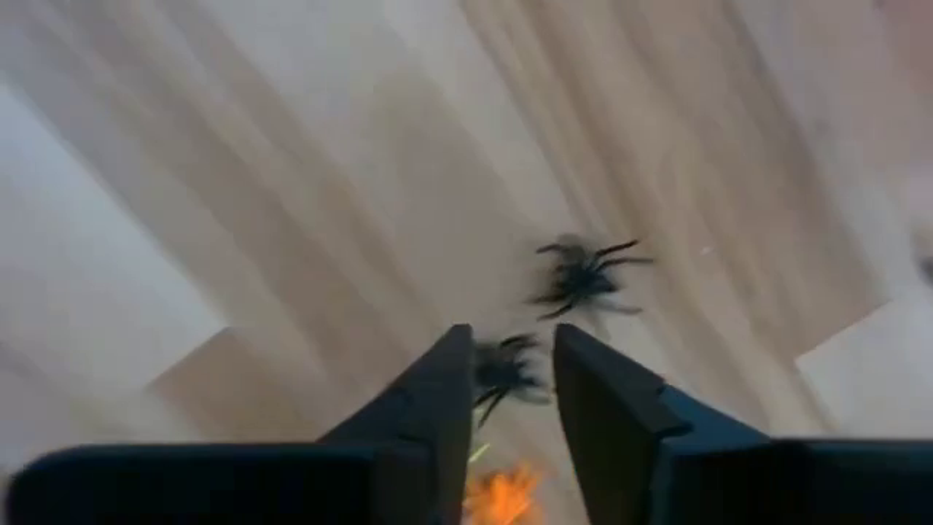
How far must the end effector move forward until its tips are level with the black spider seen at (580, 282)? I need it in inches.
Around 1.3 in forward.
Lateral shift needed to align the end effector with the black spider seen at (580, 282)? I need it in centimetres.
My estimate is 2.0 cm right.
